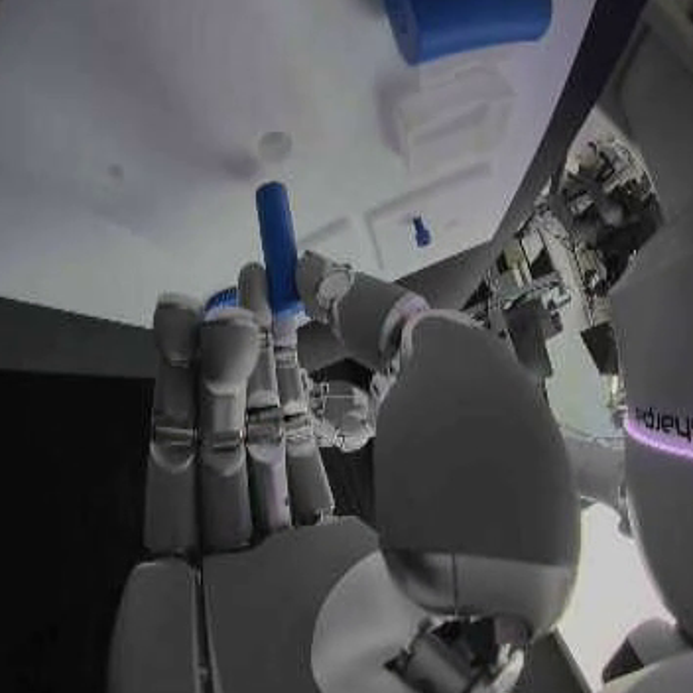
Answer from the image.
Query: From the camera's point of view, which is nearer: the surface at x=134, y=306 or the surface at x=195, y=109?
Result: the surface at x=195, y=109
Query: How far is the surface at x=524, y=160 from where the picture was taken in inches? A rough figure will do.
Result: ~7 in
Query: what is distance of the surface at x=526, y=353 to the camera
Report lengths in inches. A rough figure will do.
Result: ~50 in
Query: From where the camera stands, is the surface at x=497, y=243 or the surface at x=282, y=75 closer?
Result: the surface at x=282, y=75
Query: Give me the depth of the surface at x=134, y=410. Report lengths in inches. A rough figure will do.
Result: ~13 in
